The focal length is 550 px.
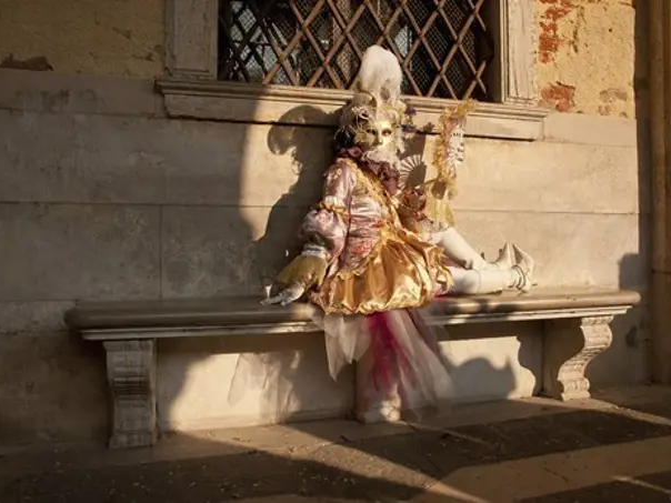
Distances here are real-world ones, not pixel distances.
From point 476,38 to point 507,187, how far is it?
114 cm

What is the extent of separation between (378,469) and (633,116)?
11.1ft

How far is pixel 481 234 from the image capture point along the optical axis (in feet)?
12.5

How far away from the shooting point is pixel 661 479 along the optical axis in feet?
8.46

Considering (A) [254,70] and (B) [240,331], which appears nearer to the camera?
(B) [240,331]

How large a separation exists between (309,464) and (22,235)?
6.40 ft

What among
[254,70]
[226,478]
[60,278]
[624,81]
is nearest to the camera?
[226,478]

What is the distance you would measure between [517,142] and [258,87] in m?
1.88

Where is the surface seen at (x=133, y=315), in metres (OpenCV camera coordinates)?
(-0.98, 0.31, 2.61)

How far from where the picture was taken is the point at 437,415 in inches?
129

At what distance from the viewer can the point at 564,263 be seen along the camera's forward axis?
4044 mm

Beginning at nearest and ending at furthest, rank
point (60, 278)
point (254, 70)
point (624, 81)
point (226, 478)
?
point (226, 478) → point (60, 278) → point (254, 70) → point (624, 81)

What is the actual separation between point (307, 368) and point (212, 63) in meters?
1.91

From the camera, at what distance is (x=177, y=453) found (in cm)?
279

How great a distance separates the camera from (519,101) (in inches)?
154

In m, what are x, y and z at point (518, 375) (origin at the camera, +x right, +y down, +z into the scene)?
(1.25, 0.85, 3.78)

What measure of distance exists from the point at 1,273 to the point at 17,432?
2.82 ft

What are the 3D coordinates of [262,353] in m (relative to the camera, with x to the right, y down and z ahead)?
(-0.43, 0.60, 3.20)

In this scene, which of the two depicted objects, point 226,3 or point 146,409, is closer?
point 146,409

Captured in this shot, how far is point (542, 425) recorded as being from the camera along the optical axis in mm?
3230

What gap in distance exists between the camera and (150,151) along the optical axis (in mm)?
3134

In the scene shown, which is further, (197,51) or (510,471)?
(197,51)

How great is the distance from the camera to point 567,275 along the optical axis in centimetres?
405
